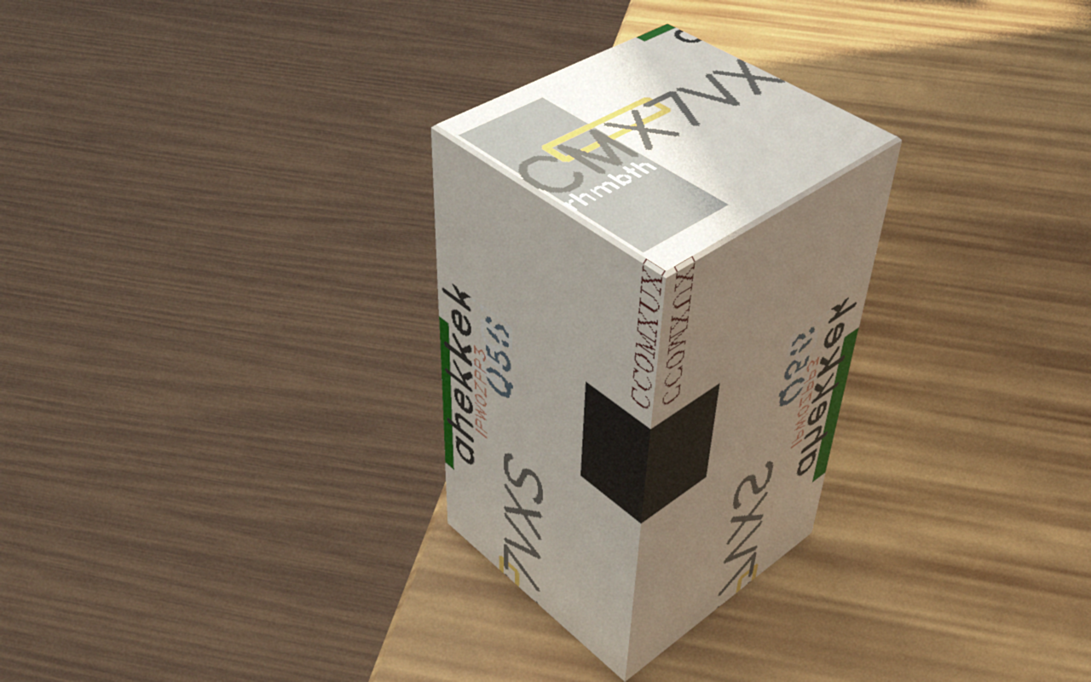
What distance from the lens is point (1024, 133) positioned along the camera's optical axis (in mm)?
513

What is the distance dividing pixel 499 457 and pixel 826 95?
0.282m

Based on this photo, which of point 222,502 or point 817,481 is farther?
point 222,502

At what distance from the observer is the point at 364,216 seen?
1.747 m

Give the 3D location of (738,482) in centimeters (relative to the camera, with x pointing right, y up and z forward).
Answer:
(4.5, -3.3, 30.4)

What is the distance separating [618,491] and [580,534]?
0.025 meters

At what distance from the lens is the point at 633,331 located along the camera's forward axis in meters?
0.251

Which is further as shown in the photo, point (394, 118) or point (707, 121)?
point (394, 118)

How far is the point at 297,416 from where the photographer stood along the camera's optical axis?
145.5 centimetres

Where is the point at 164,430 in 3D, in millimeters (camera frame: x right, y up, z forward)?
(-416, -97, 1434)

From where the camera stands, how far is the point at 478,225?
0.905 feet

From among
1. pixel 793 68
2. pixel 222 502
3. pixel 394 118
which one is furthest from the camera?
pixel 394 118

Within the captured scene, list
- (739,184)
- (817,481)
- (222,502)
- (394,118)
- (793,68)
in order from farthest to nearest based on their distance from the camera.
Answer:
1. (394,118)
2. (222,502)
3. (793,68)
4. (817,481)
5. (739,184)

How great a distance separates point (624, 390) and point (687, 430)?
0.019 meters

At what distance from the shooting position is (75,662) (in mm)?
1203

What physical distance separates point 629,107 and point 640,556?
0.319ft

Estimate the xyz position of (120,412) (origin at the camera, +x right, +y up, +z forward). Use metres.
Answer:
(-0.471, -0.079, 1.454)

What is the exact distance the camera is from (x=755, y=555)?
0.334 metres

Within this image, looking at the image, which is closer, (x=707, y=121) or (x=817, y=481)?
(x=707, y=121)

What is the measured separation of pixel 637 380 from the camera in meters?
0.257

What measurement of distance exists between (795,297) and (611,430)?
1.89 inches

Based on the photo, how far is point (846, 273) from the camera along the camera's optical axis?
287 millimetres

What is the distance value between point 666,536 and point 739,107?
0.312 ft
